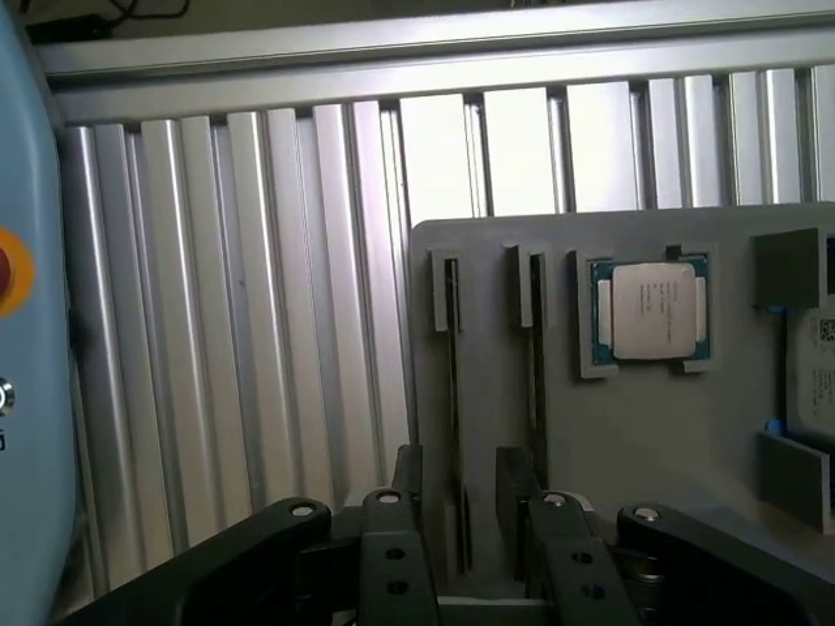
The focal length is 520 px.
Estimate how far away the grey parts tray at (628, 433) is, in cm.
24.9
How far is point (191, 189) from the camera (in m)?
0.243
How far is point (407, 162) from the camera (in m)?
0.245
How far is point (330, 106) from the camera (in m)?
0.243
